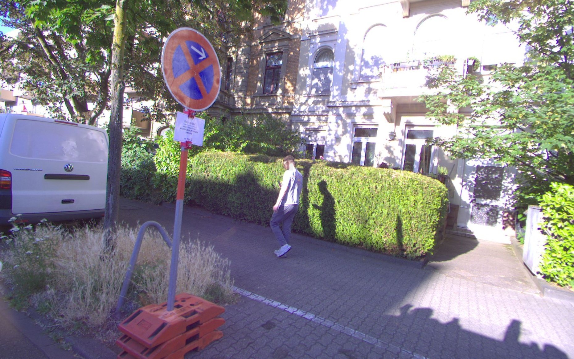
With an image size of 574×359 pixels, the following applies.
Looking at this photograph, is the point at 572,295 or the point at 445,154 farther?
the point at 445,154

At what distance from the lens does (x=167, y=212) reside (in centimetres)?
894

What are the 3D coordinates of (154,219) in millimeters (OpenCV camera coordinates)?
(-3323, 972, 7603)

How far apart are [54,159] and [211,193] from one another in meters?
3.89

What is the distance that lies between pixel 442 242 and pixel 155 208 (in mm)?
8636

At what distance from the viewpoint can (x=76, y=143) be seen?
520 cm

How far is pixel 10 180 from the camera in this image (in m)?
4.40

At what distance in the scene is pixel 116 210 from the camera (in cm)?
374

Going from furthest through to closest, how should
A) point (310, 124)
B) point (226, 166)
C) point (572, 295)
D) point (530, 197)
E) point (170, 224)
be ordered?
point (310, 124) → point (530, 197) → point (226, 166) → point (170, 224) → point (572, 295)

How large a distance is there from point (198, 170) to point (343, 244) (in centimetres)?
445

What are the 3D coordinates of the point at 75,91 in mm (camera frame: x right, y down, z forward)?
(-7124, -2856, 10315)

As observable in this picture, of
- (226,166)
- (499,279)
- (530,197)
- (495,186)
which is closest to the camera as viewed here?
(499,279)

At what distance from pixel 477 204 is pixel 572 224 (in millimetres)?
5726

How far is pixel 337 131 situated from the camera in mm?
13201

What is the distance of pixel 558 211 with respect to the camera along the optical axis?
509cm

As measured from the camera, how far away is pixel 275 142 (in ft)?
43.2

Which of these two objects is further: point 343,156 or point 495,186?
point 343,156

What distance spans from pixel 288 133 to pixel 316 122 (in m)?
1.97

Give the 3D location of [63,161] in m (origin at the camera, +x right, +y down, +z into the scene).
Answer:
(-3.68, -0.29, 5.01)

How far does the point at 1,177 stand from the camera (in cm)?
439

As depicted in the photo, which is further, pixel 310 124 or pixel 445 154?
pixel 310 124

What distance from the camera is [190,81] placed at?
2.36 meters

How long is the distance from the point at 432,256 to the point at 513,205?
5085 millimetres
